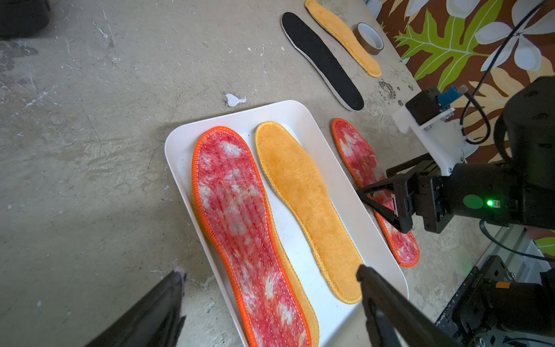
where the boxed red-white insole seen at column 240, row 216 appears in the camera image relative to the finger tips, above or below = Above.
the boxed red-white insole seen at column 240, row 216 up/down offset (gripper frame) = Down 4.2 centimeters.
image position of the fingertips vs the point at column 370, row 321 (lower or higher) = Higher.
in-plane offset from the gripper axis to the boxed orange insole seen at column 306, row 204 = Right 3.9 centimeters; down 5.9 centimeters.
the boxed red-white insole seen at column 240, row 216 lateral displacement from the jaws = Left 3.6 centimeters.
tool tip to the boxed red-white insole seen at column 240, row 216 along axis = 9.7 centimeters.
